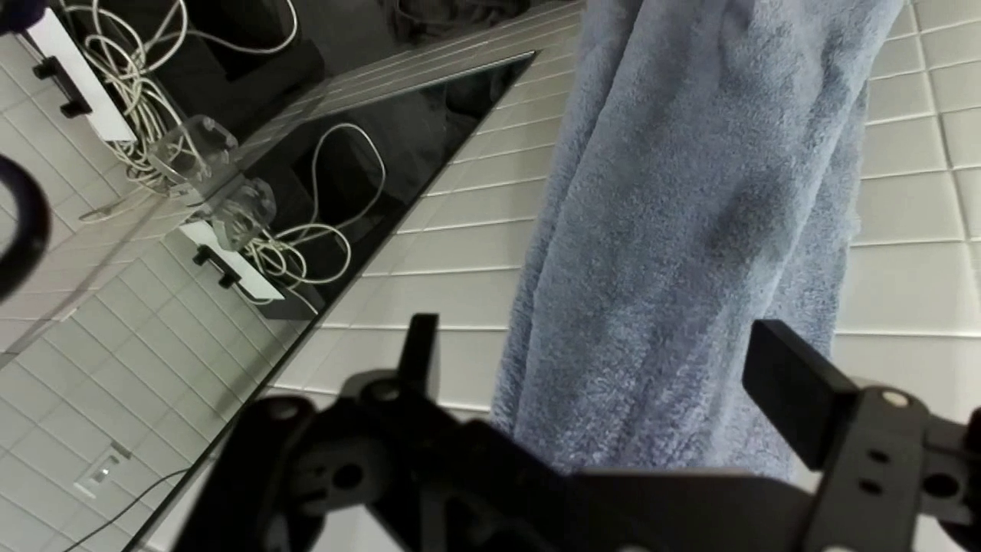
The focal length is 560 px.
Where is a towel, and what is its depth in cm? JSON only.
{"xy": [674, 253], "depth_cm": 23.8}
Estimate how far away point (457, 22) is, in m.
1.312
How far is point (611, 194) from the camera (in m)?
0.280
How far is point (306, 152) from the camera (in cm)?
165.3
